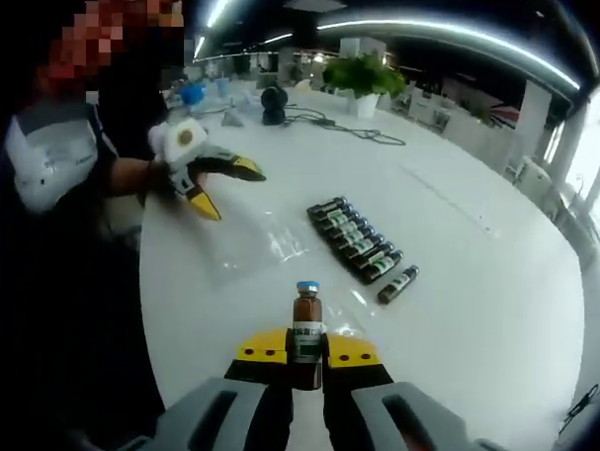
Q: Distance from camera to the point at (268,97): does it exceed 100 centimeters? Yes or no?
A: no
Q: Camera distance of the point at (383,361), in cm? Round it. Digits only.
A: 16
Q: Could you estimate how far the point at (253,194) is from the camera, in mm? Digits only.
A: 358
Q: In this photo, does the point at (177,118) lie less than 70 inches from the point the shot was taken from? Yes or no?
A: yes
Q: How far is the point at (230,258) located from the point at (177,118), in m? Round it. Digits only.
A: 1.00
